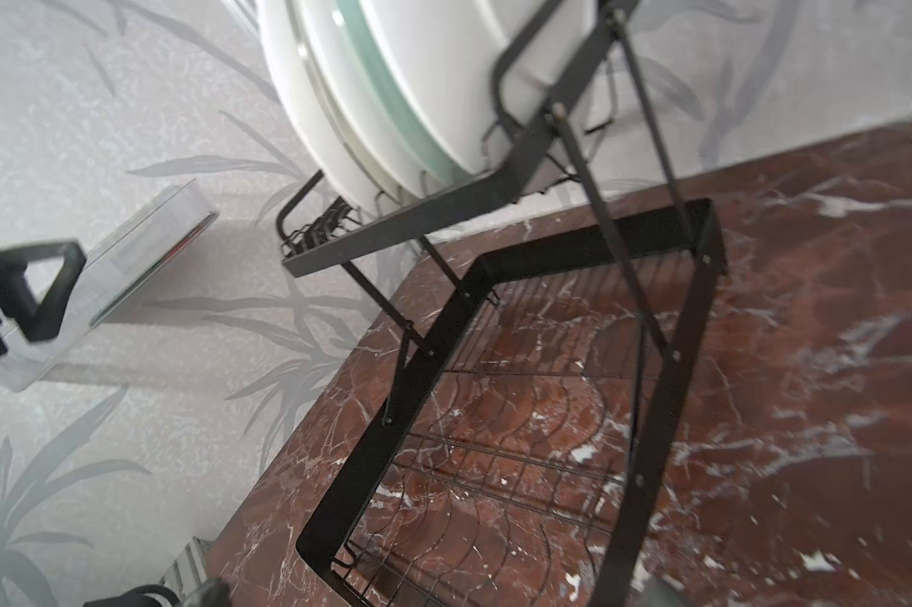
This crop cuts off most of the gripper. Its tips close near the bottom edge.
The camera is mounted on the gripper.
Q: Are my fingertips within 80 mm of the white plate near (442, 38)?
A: no
